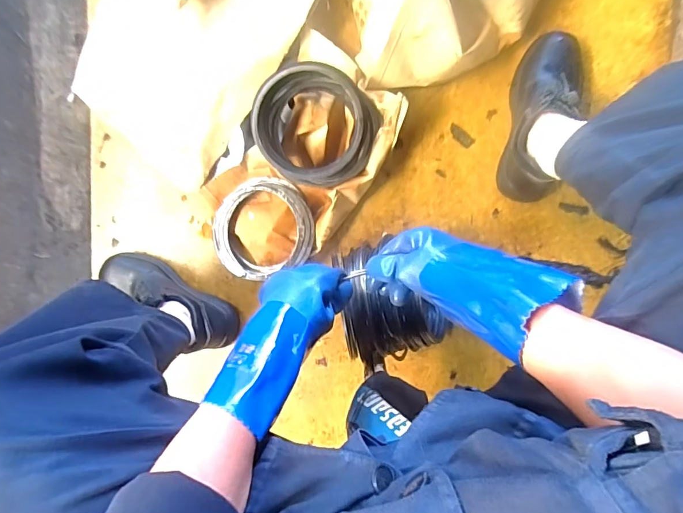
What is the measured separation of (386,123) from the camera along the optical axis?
2.228 feet

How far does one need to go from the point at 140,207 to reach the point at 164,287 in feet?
0.59

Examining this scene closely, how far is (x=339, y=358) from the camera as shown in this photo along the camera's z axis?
0.78 m

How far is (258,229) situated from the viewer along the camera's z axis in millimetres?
773

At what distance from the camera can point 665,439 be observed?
0.16 metres

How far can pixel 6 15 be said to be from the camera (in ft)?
2.65

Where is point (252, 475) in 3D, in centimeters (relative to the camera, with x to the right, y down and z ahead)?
(-7.8, 19.0, 37.8)

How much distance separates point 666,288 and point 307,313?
307 mm

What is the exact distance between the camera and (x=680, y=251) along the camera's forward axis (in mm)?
342

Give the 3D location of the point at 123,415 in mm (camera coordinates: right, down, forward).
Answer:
(-196, 142, 389)

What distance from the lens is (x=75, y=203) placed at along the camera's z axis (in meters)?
0.81

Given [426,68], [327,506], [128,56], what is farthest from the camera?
[128,56]

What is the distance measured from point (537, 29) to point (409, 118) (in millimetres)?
260

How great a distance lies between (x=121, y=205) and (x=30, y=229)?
0.18 meters

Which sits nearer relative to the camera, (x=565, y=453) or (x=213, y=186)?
(x=565, y=453)

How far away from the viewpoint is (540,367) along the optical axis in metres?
0.35

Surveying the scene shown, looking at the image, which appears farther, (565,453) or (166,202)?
(166,202)

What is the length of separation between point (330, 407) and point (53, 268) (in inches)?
22.95

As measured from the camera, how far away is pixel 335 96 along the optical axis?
0.73m

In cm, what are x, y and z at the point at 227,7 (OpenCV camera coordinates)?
(-18.8, -40.9, 70.9)

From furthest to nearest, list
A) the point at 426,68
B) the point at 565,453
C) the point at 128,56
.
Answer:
the point at 128,56
the point at 426,68
the point at 565,453

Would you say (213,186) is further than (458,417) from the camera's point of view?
Yes

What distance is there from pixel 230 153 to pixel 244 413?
1.672ft
